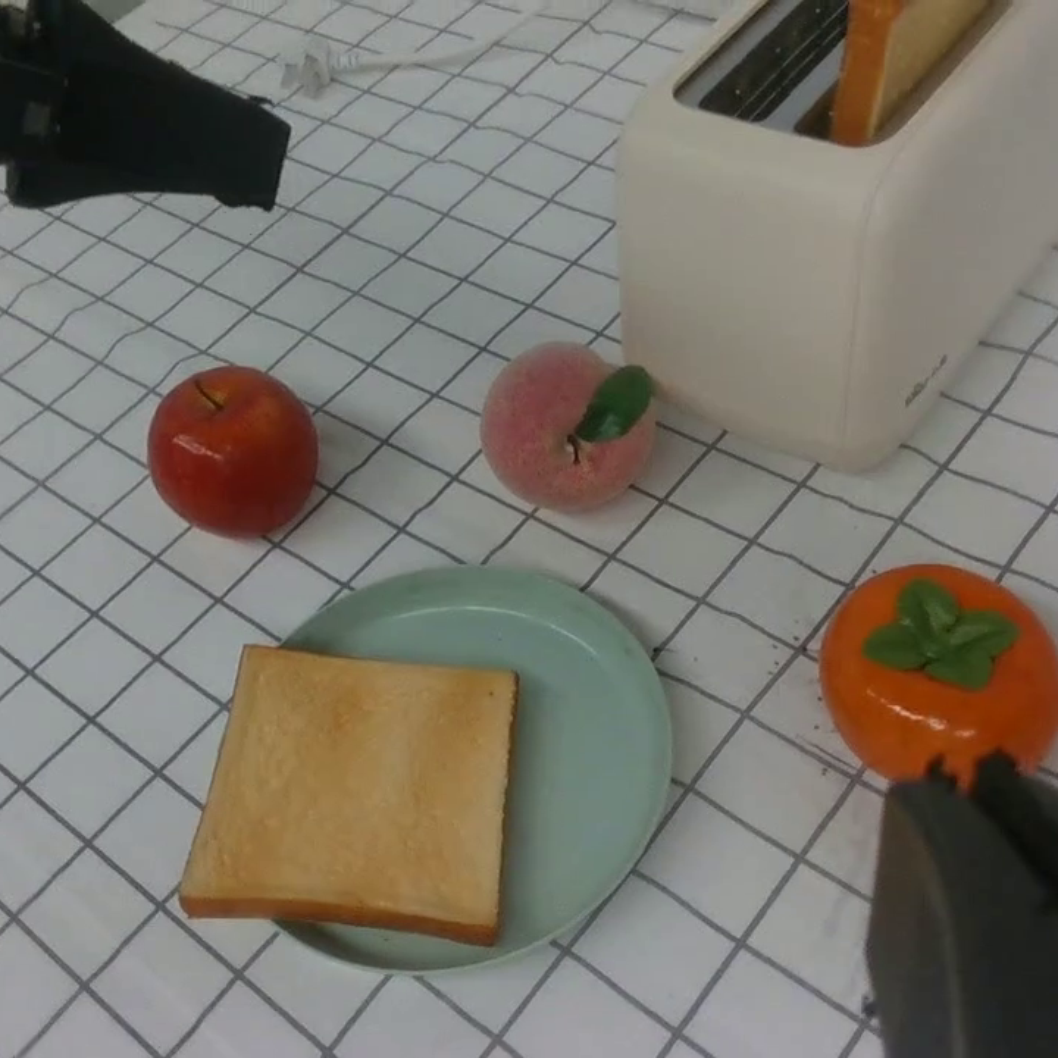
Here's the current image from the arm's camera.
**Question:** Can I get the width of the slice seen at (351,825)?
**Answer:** About 11.6cm

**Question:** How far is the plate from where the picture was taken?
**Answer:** About 60.8cm

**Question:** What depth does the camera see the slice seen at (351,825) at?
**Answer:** About 50.9cm

